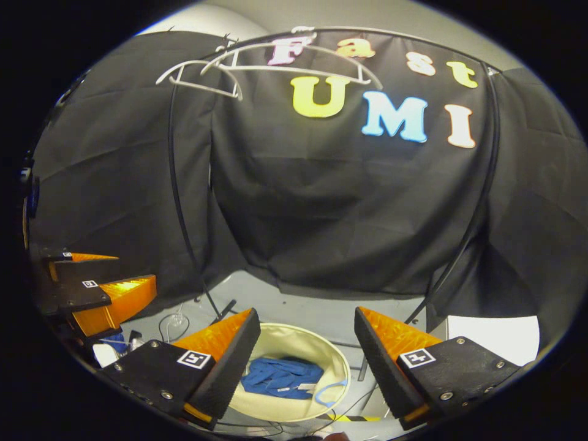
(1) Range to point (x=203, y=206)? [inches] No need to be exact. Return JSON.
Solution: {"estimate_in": 42}
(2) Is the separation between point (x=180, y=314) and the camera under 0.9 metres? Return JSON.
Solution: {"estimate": false}
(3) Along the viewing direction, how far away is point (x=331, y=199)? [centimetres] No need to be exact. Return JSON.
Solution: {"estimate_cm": 102}
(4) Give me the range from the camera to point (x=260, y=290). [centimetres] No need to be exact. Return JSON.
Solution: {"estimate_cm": 131}
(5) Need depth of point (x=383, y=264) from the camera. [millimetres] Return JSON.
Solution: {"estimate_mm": 1092}
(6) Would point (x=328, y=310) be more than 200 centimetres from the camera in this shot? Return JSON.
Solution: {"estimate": false}
